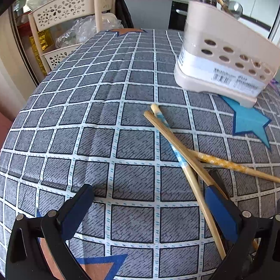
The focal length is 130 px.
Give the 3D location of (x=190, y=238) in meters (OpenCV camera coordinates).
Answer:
(0.044, 0.088, 0.089)

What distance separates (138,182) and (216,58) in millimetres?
175

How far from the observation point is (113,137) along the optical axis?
0.454 feet

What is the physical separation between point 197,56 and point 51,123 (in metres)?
0.211

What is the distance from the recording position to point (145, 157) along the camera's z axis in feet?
0.419

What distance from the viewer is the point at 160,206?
105 millimetres

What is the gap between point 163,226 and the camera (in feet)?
0.313

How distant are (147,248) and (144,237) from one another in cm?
1.1

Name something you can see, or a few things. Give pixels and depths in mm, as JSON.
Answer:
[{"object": "beige utensil holder", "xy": [223, 64], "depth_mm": 130}, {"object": "blue star", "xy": [249, 125], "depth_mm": 154}, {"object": "grid-patterned tablecloth", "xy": [61, 133], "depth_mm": 142}]

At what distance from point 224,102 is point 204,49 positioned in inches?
3.57

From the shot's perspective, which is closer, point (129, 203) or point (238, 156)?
point (129, 203)

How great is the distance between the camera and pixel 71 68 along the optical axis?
0.226 meters

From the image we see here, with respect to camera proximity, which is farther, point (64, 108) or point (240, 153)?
point (64, 108)

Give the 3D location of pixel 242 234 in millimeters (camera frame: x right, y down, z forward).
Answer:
(54, 49, 40)

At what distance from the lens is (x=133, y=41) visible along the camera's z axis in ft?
0.945

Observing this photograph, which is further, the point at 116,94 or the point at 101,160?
the point at 116,94

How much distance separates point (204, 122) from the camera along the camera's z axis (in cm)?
15.1

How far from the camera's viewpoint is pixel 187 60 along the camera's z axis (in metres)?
0.149
